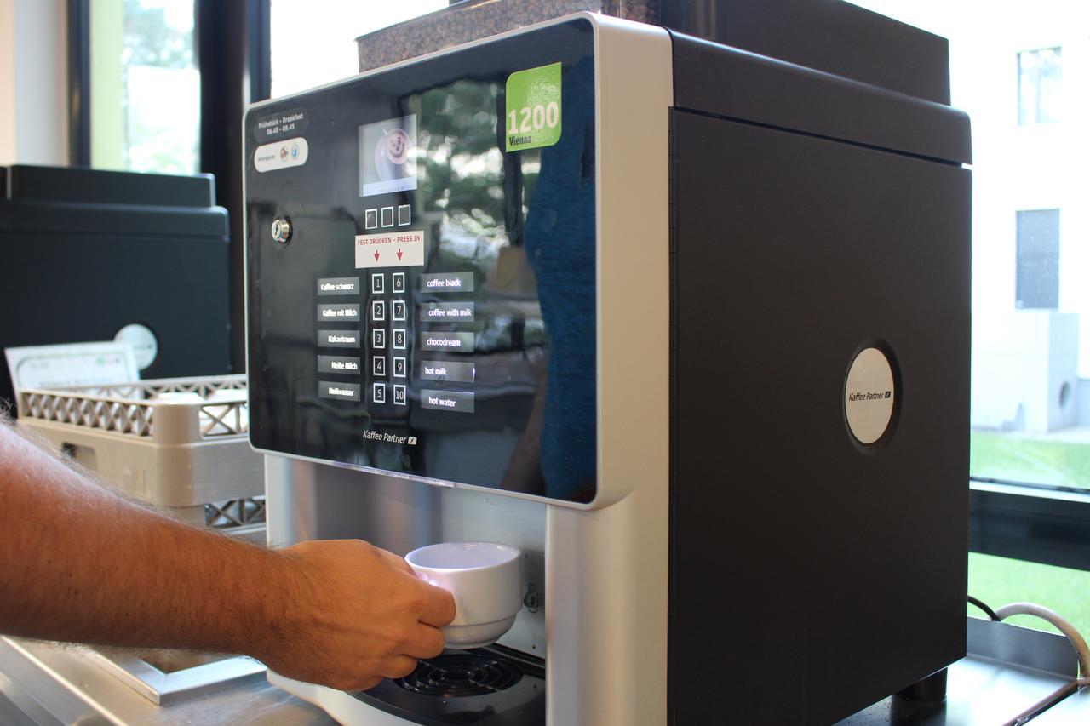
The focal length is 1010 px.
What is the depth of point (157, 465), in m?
0.86
